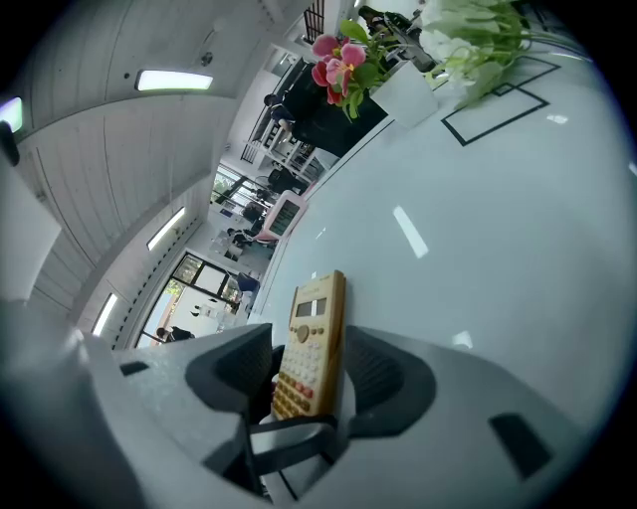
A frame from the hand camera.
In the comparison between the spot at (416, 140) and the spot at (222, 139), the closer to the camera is the spot at (416, 140).
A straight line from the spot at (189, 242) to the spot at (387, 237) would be 508.5 cm long.
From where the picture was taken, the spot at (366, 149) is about 23.4 cm away.
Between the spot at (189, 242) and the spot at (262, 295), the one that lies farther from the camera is the spot at (189, 242).
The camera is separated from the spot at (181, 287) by 324.5 cm.
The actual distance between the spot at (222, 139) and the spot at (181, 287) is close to 385.0 cm.
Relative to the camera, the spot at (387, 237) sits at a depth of 12.2 cm.
